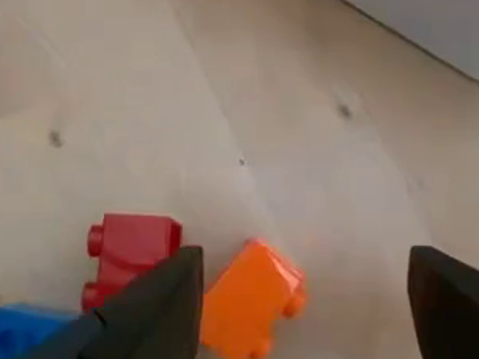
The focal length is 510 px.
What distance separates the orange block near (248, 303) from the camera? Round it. 6 in
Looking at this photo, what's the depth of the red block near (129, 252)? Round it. 6 in
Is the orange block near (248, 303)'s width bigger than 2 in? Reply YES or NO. NO
